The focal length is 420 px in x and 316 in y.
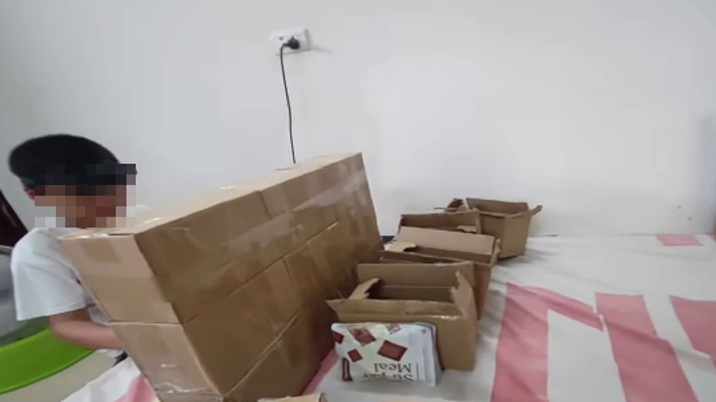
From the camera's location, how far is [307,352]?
684mm

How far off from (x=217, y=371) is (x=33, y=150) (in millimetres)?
887

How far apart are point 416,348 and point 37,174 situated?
1.057 metres

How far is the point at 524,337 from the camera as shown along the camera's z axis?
70.7 centimetres

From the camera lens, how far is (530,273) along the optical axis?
96.8 centimetres

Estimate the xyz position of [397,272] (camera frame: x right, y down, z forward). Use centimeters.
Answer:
(7.2, 16.9, 72.3)

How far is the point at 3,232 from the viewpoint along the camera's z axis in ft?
8.082

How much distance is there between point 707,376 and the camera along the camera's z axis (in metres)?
0.535

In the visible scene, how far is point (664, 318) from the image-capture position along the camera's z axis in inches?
27.48

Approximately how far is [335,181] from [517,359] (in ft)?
1.759

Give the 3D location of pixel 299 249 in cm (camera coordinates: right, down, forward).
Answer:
(-9.5, 10.8, 70.1)

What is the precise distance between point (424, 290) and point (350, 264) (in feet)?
0.681

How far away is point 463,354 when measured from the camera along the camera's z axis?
0.628 m

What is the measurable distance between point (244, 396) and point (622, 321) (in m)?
0.662

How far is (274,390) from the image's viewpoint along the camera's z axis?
595mm

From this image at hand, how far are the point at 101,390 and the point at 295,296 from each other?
1.571ft

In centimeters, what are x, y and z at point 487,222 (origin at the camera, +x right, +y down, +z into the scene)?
(33.7, 7.6, 105.2)

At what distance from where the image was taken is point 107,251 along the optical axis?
1.490ft
